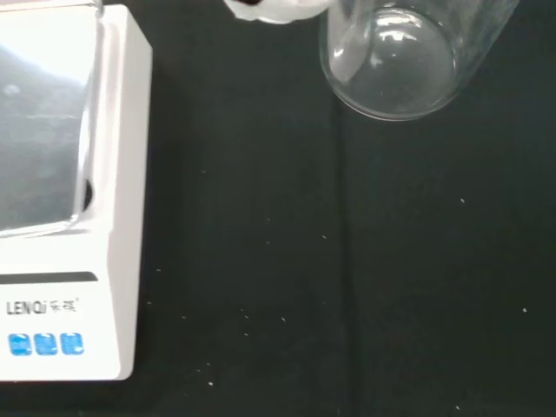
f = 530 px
Query: what depth is the surface at x=420, y=33 at
A rough figure will do.
Result: ~369 millimeters
Query: I'd like the distance from the camera to the surface at x=63, y=315. A rough figure will do.
Result: ~313 millimeters
Query: Along the viewing direction, how far away is the surface at x=139, y=321? A rough figure will do.
Result: ~348 millimeters
Query: Roughly how far is the surface at x=420, y=33 from the surface at x=387, y=375 in the actual scene? A rough figure will do.
Result: ~229 millimeters
Query: what depth is the surface at x=387, y=375 at
A rough figure will do.
Result: ~324 millimeters
